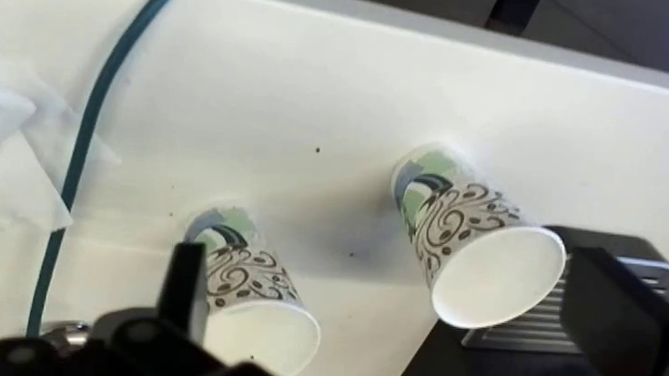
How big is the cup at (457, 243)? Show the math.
True span ~ 12.4 cm
Opposite edges: (392, 190), (534, 305)
Apparent span = sqrt((534 - 392)**2 + (305 - 190)**2) = 183 px
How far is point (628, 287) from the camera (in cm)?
13.3
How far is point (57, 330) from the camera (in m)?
0.52
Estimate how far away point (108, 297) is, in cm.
51.4
